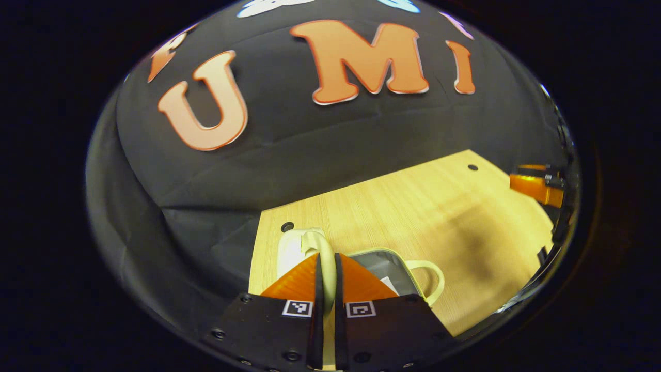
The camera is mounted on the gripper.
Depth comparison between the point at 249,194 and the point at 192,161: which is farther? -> The point at 249,194.
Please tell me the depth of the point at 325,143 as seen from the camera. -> Approx. 52.0 cm.
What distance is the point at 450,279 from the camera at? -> Approx. 28.3 cm.
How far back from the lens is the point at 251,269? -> Approx. 48.6 cm.
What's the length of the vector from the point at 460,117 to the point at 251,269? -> Approx. 112.6 cm.
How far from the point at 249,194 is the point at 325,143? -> Approx. 37.9 cm.
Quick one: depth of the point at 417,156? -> Approx. 64.5 cm.
